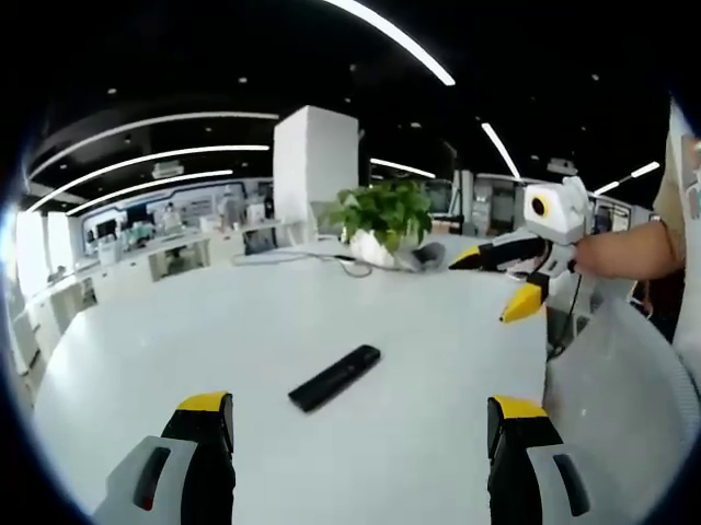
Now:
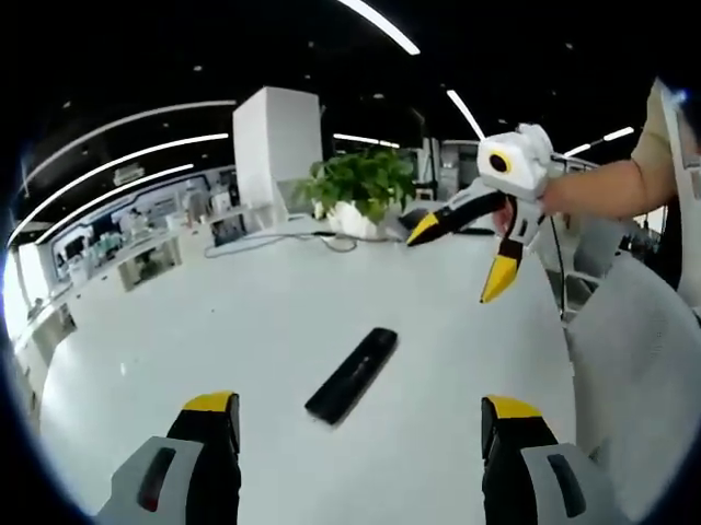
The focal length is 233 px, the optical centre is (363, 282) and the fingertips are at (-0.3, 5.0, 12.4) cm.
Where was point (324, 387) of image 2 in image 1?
[308, 383]
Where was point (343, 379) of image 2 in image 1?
[324, 380]
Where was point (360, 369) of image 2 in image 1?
[342, 375]
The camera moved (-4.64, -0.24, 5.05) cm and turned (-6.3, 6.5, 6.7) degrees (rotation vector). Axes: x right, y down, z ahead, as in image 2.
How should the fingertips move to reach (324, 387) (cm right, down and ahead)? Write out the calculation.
Same point in image 1: (308, 383)
Lens distortion: small
Without the rotation = (308, 383) rotated by (6.3, -6.5, -6.7) degrees = (293, 363)
Parallax in x = 293 - 324 = -31 px
Pixels from centre = 293 - 363 = -70 px
Depth = (focal length · move right - pixels from centre · move ahead) / parallax = (233 · (-4.64) - (-70) · 5.05) / (-31) = (-1081.12 - (-353.5)) / (-31) = -727.62 / (-31) = 23.5 cm
Right of the camera ≈ -4.3 cm
Down from the camera ≈ 11.5 cm
Offset = (right, down, depth) - fingertips = (-4.3, 11.5, 23.5) - (-0.3, 5.0, 12.4) = (-4.0, 6.5, 11.1) cm
Between the fingers? no
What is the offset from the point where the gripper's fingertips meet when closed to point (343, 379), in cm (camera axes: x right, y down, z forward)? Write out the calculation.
Same point in image 1: (324, 380)
Lens distortion: small
Without the rotation = (324, 380) rotated by (6.3, -6.5, -6.7) degrees = (309, 358)
Parallax in x = 309 - 343 = -34 px
Pixels from centre = 309 - 363 = -54 px
Depth = (focal length · move right - pixels from centre · move ahead) / parallax = (233 · (-4.64) - (-54) · 5.05) / (-34) = (-1081.12 - (-272.7)) / (-34) = -808.42 / (-34) = 23.8 cm
Right of the camera ≈ -2.2 cm
Down from the camera ≈ 10.5 cm
Offset = (right, down, depth) - fingertips = (-2.2, 10.5, 23.8) - (-0.3, 5.0, 12.4) = (-1.9, 5.5, 11.4) cm
Between the fingers? no
